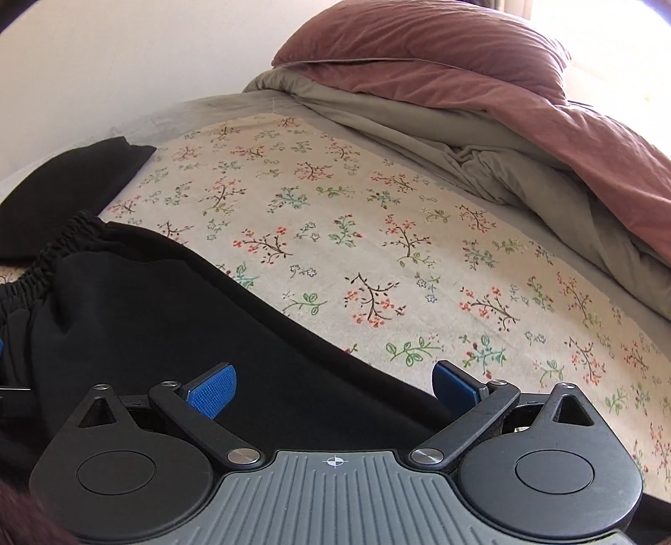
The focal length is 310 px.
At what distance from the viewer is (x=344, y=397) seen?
0.187 meters

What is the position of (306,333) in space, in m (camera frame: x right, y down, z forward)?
(-0.022, 0.030, 0.216)

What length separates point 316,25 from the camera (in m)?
0.542

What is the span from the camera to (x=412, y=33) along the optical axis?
0.418 m

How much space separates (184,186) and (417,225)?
0.963 ft

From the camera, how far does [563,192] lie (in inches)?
12.97

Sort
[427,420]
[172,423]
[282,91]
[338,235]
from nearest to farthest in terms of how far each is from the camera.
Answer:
[172,423] < [427,420] < [338,235] < [282,91]

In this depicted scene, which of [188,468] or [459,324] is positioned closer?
[188,468]

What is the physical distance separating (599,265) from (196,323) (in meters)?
0.470

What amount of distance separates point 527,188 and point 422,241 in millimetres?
204

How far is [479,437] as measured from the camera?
64mm

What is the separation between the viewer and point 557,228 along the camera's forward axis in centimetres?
34.4

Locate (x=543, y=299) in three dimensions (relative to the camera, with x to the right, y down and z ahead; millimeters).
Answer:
(210, 10, 271)

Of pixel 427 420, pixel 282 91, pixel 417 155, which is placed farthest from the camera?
pixel 282 91

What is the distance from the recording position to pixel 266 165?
394mm

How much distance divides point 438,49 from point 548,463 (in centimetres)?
59.3

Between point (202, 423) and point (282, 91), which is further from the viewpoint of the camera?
point (282, 91)

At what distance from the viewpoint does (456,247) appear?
0.312 m

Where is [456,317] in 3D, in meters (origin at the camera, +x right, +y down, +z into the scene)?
(0.098, 0.023, 0.246)

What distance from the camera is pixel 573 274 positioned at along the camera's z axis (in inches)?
11.95

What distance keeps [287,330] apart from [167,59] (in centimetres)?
132.9

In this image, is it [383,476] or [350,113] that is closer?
[383,476]

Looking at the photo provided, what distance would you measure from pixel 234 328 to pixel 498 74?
1.718 feet
